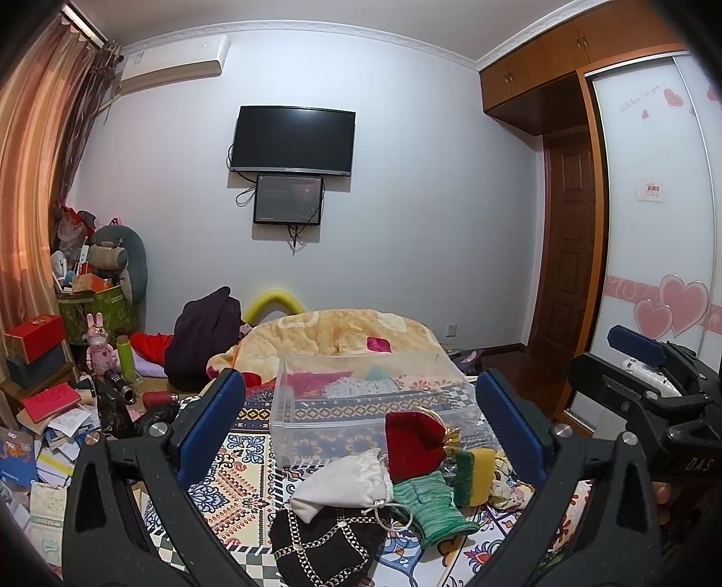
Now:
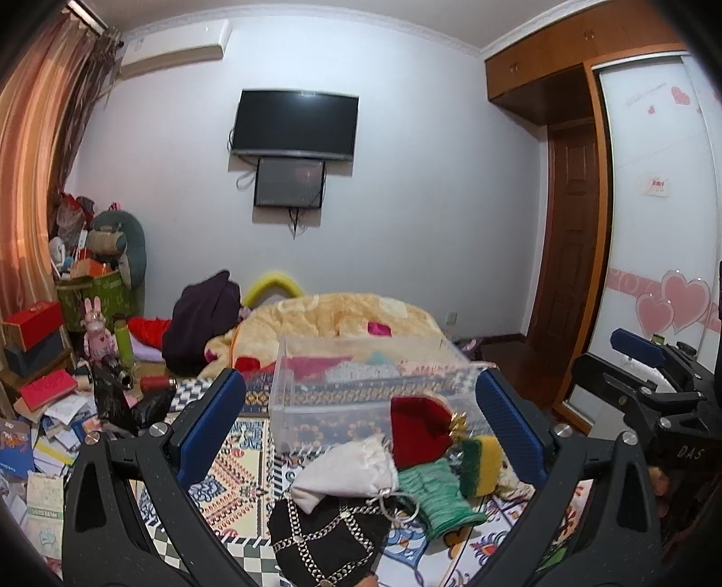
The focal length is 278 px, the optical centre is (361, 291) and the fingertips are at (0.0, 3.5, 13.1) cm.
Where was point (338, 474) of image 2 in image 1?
[336, 486]
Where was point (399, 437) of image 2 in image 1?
[394, 451]
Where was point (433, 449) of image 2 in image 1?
[427, 462]
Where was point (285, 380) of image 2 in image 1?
[285, 396]
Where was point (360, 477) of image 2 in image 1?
[356, 488]
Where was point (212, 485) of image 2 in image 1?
[216, 497]
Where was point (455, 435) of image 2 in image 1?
[449, 448]
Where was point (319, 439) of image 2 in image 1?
[318, 453]
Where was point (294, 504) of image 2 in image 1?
[294, 515]
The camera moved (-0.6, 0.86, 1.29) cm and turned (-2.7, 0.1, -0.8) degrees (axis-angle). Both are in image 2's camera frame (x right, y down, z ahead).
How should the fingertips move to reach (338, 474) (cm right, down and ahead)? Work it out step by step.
In image 1: (336, 486)
Lens distortion: too large to triangulate
Estimated depth ≈ 19.4 cm
Right of the camera ≈ -1.9 cm
Down from the camera ≈ 15.2 cm
Offset = (right, down, depth) − fingertips = (-1.9, 15.2, 19.4) − (0.0, 3.5, 13.1) = (-1.9, 11.7, 6.3) cm
Would closing now pinch that exact spot? no
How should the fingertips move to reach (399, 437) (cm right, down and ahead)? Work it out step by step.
In image 1: (394, 451)
Lens distortion: too large to triangulate
Estimated depth ≈ 24.3 cm
Right of the camera ≈ 3.6 cm
Down from the camera ≈ 14.2 cm
Offset = (right, down, depth) − fingertips = (3.6, 14.2, 24.3) − (0.0, 3.5, 13.1) = (3.6, 10.7, 11.2) cm
Would closing now pinch that exact spot? no
